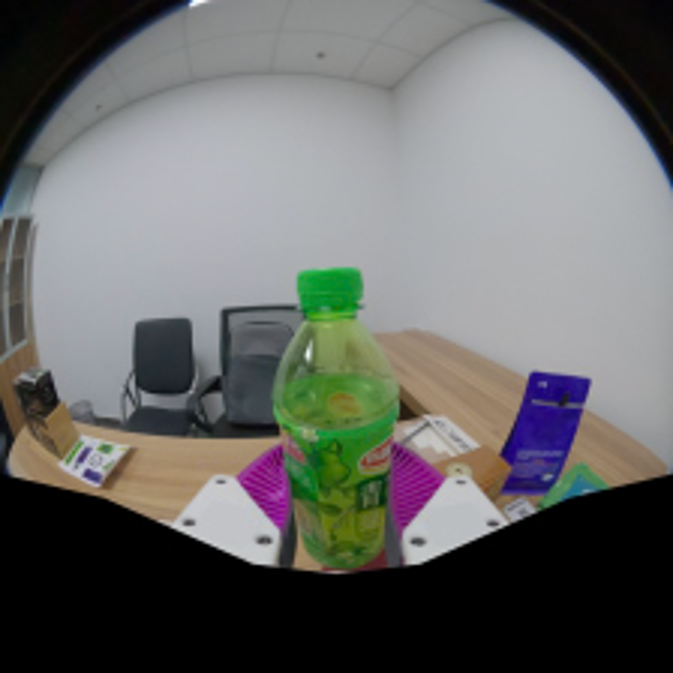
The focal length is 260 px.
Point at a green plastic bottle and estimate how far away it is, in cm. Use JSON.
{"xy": [334, 407], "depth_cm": 8.9}
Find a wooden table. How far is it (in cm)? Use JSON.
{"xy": [452, 377], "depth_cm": 74.5}
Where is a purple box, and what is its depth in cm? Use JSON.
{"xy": [548, 428], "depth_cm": 25.3}
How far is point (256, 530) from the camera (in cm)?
6.2
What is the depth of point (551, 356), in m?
0.64
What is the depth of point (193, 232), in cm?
123.3
